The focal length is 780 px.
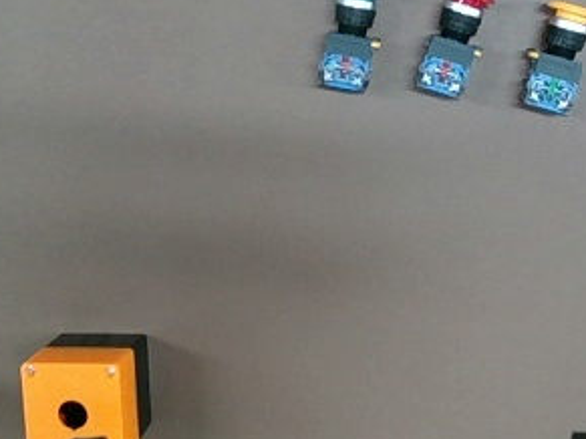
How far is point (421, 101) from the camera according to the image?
1.877 feet

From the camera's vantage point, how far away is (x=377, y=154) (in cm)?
58.6

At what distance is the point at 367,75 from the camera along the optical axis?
0.551 metres

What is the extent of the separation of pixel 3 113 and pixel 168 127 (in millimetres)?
129

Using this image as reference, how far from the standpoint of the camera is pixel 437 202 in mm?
587

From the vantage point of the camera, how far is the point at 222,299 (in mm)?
630

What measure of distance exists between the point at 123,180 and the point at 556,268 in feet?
1.116

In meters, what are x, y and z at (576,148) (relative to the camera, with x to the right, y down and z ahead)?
(0.213, -0.053, 0.562)

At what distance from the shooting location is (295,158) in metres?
0.596

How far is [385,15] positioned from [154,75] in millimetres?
180

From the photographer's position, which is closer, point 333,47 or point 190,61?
point 333,47

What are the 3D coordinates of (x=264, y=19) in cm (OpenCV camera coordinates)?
(-2.0, -14.9, 57.7)

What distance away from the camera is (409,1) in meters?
0.558

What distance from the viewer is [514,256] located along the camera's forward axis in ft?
1.925

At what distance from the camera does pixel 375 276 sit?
607 mm

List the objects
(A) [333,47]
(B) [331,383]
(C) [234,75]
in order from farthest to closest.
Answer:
(B) [331,383] → (C) [234,75] → (A) [333,47]

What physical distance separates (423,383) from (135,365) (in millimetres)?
223

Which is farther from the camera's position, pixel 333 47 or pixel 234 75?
pixel 234 75

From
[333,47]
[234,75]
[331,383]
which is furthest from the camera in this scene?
[331,383]

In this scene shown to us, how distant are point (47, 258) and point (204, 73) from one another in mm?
195

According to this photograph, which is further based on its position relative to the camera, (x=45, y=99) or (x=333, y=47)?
(x=45, y=99)

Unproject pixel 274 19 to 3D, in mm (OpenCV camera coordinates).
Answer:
(-13, -149, 576)

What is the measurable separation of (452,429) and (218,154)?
286mm
